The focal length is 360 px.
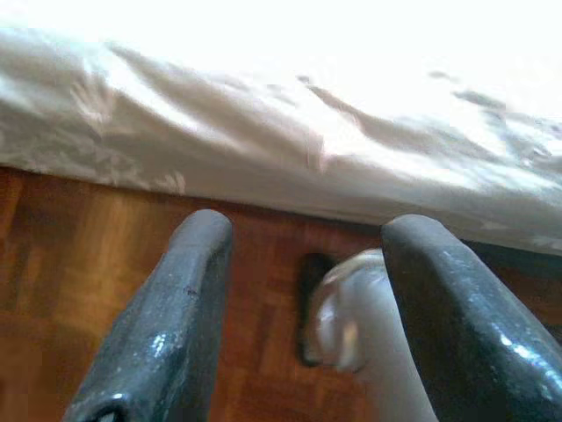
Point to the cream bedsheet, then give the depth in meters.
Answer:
(263, 132), 0.281 meters

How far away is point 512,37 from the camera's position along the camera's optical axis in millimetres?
246

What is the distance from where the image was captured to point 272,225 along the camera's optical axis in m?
0.676

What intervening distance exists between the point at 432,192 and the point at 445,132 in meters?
0.050

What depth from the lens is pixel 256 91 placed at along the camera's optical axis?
0.868 feet

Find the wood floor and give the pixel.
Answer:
(79,265)

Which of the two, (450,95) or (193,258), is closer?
(193,258)

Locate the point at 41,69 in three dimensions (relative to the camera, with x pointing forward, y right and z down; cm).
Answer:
(28.6, -20.2, -11.8)

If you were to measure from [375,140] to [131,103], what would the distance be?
0.199 metres

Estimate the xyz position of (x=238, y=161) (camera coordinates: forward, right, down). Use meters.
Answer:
(0.314, -0.043, -0.045)

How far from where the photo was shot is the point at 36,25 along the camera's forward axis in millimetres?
272

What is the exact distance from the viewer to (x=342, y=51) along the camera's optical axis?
0.836 feet

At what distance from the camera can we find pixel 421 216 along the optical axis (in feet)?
0.314

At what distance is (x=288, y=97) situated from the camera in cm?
26.3

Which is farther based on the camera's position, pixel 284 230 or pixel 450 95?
pixel 284 230

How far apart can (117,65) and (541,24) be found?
31.4 cm

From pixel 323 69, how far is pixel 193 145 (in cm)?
12.9

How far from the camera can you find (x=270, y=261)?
67.4cm

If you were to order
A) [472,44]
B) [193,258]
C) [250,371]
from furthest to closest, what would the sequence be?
[250,371] → [472,44] → [193,258]
